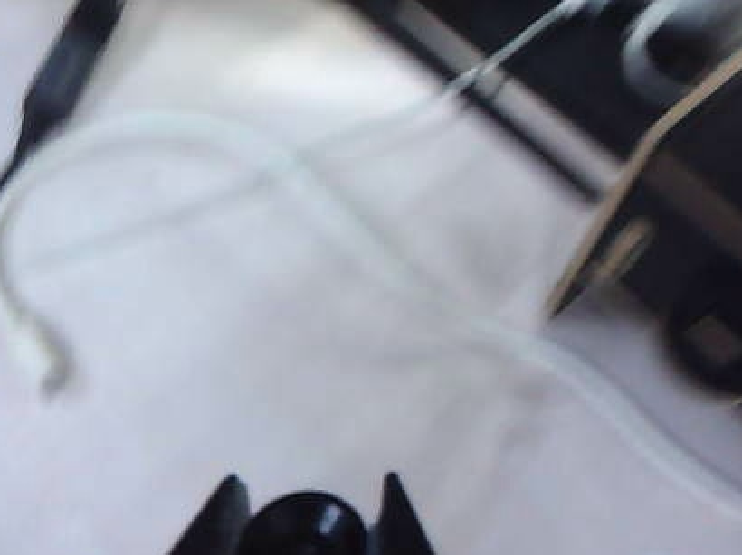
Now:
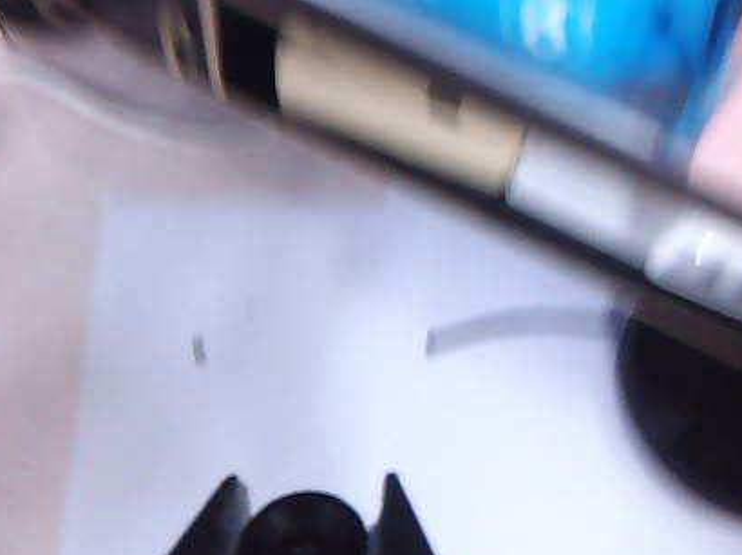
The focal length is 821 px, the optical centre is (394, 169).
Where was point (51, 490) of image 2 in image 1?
out of view
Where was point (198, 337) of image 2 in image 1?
out of view
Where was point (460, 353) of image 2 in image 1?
out of view
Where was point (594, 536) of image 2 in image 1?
out of view
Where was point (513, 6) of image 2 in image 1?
out of view
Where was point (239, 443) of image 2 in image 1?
out of view
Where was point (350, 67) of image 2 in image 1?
out of view
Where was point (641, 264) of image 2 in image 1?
out of view
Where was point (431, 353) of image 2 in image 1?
out of view
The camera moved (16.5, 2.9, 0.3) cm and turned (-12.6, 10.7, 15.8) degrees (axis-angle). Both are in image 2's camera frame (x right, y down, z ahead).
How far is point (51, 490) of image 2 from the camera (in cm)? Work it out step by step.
Same point in image 1: out of view, so can't triangulate
Estimated depth ≈ 27.1 cm
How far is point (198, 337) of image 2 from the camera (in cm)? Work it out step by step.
Same point in image 1: out of view, so can't triangulate
Estimated depth ≈ 30.2 cm
